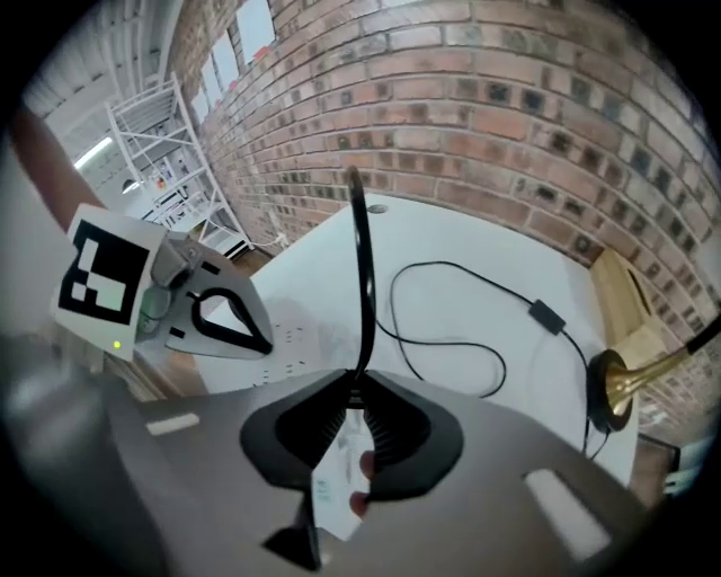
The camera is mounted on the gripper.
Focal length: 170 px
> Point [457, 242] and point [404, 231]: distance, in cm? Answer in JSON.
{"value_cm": 11.3}
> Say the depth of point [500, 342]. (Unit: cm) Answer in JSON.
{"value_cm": 17.9}
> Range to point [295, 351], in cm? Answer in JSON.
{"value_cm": 20.9}
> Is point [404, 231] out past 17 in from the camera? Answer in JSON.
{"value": false}
